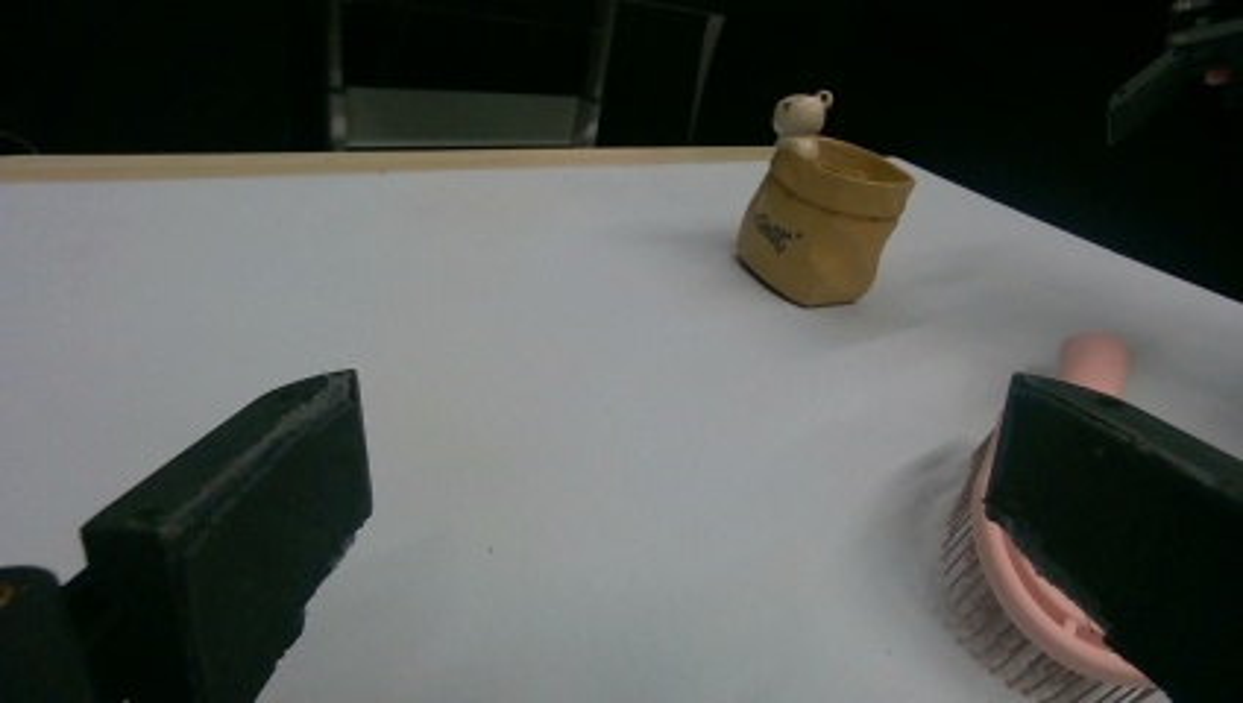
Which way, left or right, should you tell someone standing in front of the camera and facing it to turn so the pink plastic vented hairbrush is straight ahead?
Left

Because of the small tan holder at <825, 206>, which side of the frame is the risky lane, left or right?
Right

